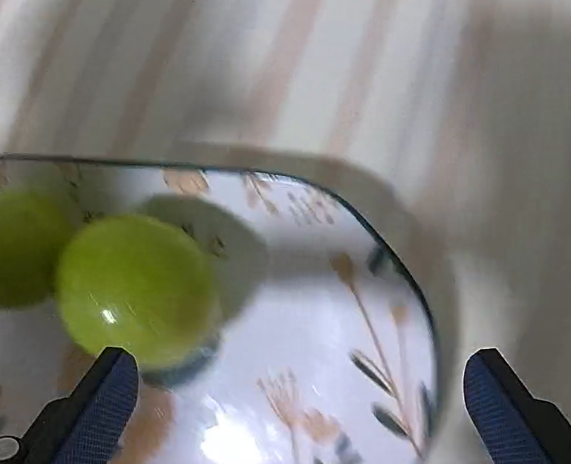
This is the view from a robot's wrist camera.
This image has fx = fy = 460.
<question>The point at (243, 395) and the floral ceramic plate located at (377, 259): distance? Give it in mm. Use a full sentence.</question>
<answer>distance from the point at (243, 395) to the floral ceramic plate located at (377, 259) is roughly 78mm</answer>
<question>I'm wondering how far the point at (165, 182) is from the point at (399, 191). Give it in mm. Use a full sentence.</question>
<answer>The actual distance between the point at (399, 191) and the point at (165, 182) is close to 93mm.</answer>
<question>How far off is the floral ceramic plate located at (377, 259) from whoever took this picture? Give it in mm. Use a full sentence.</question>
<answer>The distance from the camera to the floral ceramic plate located at (377, 259) is 153mm.</answer>
